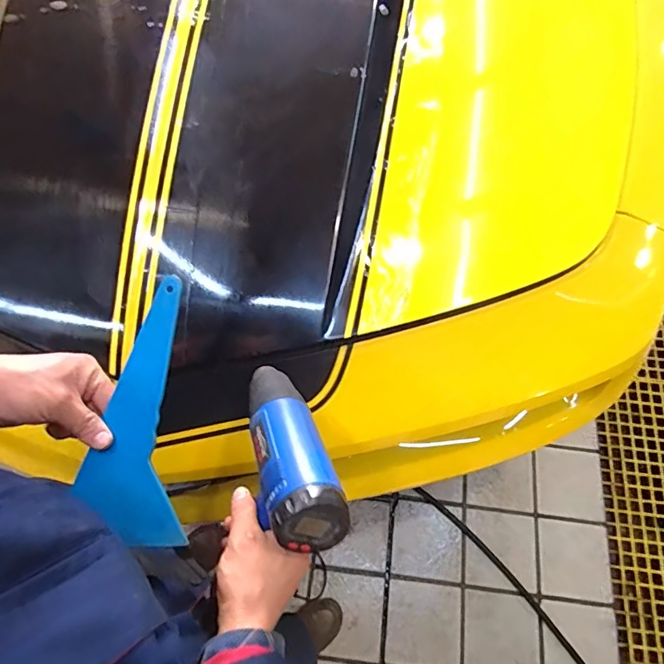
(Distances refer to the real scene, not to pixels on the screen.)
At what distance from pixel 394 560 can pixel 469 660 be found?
0.993 feet

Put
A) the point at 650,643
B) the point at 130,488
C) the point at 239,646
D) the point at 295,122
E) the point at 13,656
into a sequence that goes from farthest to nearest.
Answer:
the point at 650,643 → the point at 295,122 → the point at 130,488 → the point at 239,646 → the point at 13,656

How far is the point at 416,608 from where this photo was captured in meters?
1.30

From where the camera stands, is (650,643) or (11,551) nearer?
(11,551)

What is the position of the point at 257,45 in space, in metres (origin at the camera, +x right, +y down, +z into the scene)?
(-0.121, -0.467, 0.771)

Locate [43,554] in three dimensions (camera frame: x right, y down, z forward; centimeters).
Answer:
(-17.3, 13.3, 28.4)

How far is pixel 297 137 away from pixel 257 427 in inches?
22.03

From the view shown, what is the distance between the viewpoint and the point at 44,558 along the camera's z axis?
0.927 feet

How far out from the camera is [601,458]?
149.2 centimetres

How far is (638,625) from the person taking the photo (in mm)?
1309

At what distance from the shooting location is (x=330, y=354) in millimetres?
701

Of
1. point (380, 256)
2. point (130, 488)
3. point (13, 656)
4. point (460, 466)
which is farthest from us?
point (460, 466)

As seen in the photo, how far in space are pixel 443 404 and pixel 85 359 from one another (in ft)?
1.65

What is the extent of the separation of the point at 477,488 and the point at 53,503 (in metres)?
1.33

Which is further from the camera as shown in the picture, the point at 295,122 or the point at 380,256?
the point at 295,122

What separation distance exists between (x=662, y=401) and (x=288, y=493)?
1632 mm

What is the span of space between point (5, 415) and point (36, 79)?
766mm

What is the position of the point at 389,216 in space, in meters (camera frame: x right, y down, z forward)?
(0.087, -0.175, 0.719)

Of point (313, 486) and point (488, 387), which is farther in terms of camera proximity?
point (488, 387)

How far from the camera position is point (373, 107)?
2.416 ft

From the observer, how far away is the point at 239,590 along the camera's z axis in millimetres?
411

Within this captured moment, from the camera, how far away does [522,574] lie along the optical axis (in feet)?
4.40

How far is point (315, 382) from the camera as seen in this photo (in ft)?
2.33
